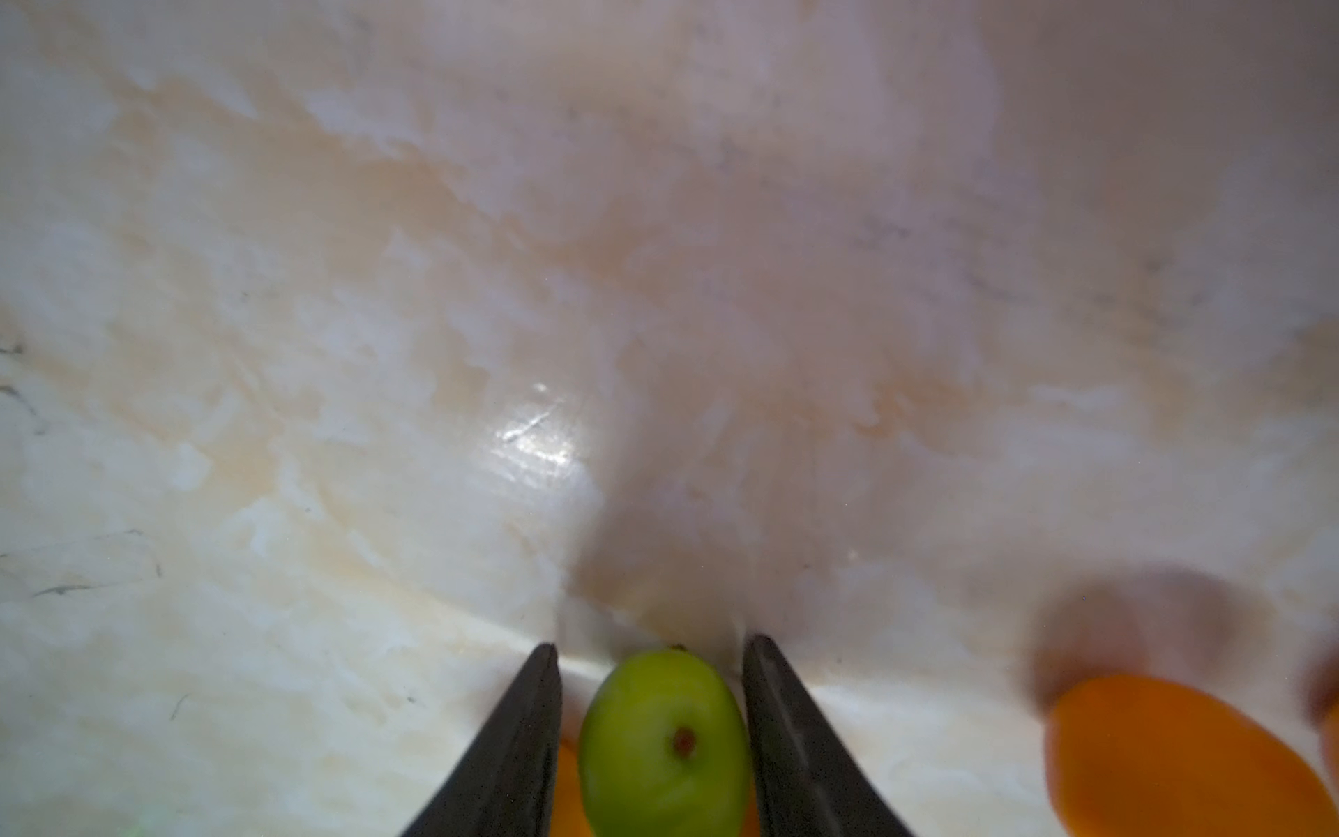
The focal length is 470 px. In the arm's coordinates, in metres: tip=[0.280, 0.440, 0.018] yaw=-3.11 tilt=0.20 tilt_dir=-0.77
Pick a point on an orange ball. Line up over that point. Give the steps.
Orange ball: at (1160, 762)
Going straight down, the gripper lands at: (647, 667)
Offset right in the picture ≈ 0.079 m
Offset up in the picture ≈ 0.007 m, ignoring height (the point only appears below the landing spot because of the viewpoint)
Picture right, in the arm's axes = (cos(yaw), sin(yaw)) = (cos(-3.11), sin(-3.11)) = (-1.000, -0.032)
Picture up, in the arm's axes = (-sin(yaw), cos(yaw)) = (0.032, -1.000)
Move = offset right × picture right + offset up × picture up = 0.079 × (-1.000, -0.032) + 0.007 × (0.032, -1.000) = (-0.079, -0.010) m
Target = tip + move = (0.280, 0.440) + (-0.079, -0.010) = (0.201, 0.430) m
Distance to move = √((-0.079)² + (-0.010)²) = 0.080 m
Lined up before moving (within 0.02 m)? 0.080 ≥ 0.02, so no
